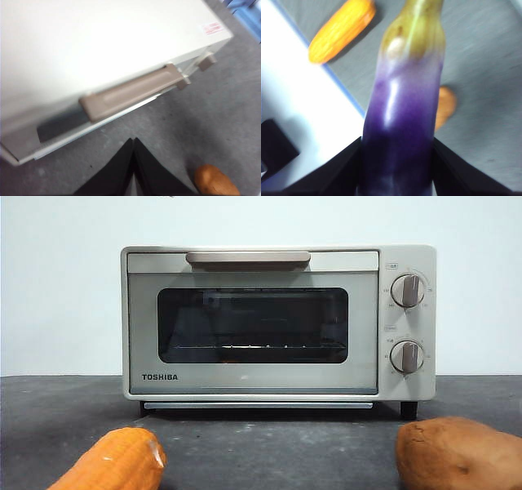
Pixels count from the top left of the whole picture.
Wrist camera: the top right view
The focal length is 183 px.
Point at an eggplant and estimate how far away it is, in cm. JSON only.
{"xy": [399, 106], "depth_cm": 8.3}
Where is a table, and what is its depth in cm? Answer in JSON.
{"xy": [481, 61], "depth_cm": 31.8}
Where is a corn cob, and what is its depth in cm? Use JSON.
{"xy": [340, 30], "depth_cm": 28.9}
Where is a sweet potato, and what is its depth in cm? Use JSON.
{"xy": [445, 106], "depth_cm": 29.8}
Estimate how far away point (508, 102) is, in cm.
32.2
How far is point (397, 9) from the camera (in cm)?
31.7
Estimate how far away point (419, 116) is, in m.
0.085
